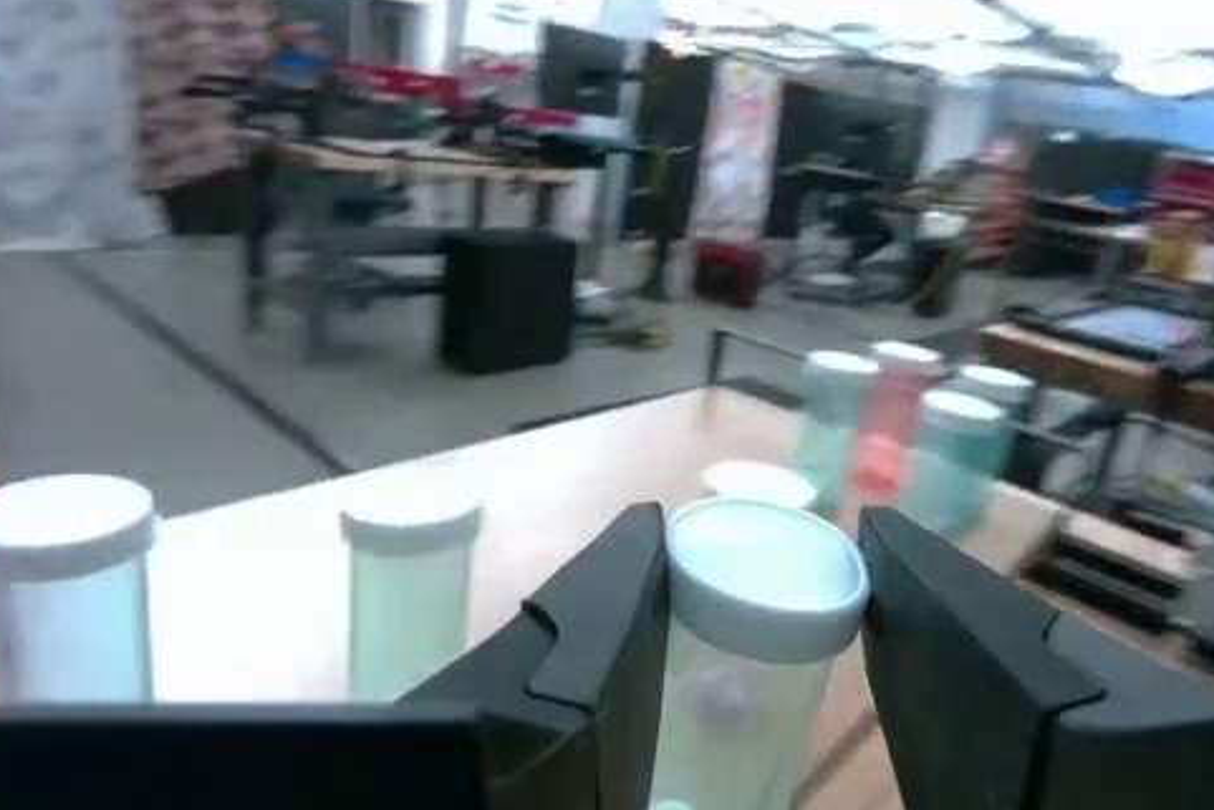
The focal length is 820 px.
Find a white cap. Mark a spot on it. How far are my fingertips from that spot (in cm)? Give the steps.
Where the fingertips would meet: pixel (777, 548), depth ≈ 11.0 cm
White cap: pixel (59, 526), depth ≈ 14.1 cm
Forward = object depth - fingertip depth = 14.1 - 11.0 = 3.1 cm
Right of the fingertips ≈ -12.2 cm
Down from the fingertips ≈ 0.2 cm
Straight-line distance = √(forward² + right² + down²) = √(3.1² + (-12.2)² + 0.2²) = 12.6 cm
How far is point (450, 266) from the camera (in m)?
3.165
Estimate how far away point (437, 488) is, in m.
0.169
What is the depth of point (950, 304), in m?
5.278
